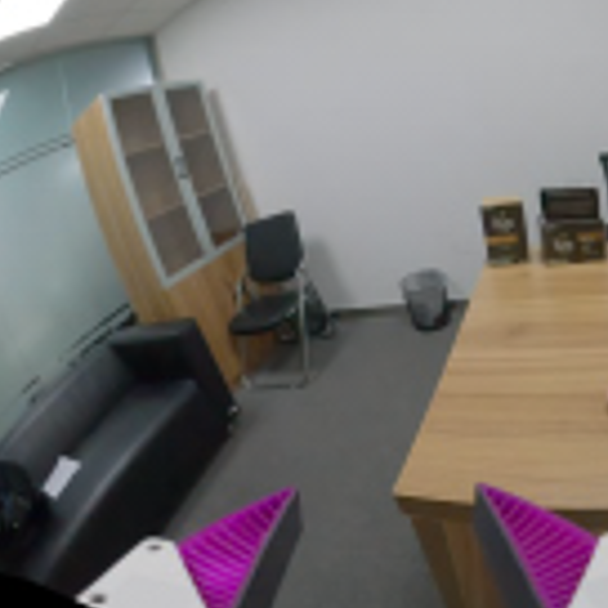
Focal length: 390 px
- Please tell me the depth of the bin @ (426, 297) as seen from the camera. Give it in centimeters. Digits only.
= 202.2
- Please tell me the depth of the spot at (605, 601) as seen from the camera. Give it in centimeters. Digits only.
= 4.5
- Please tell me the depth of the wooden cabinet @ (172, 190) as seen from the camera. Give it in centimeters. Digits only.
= 204.1
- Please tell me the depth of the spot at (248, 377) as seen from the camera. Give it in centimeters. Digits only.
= 227.8
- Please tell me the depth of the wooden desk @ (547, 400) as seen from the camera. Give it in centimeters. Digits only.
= 40.3
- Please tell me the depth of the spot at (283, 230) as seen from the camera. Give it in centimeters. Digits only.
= 223.1
